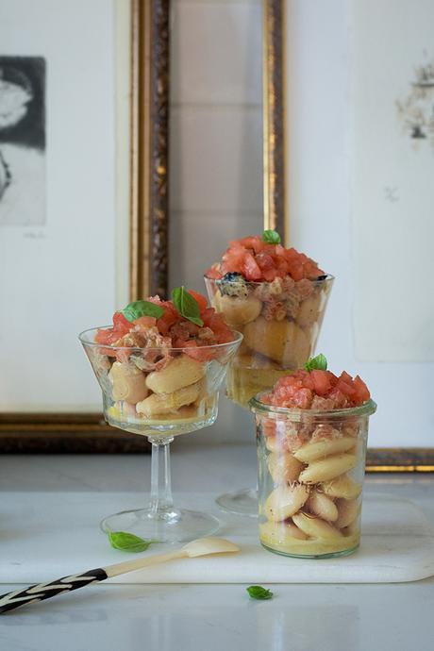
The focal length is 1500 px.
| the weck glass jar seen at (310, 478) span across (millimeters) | 58 |
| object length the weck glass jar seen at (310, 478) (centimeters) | 8.3 |
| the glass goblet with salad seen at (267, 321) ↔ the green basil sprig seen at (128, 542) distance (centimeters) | 17.2 |
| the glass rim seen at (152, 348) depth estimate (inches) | 34.1 |
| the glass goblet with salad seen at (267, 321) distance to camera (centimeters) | 95.4 |
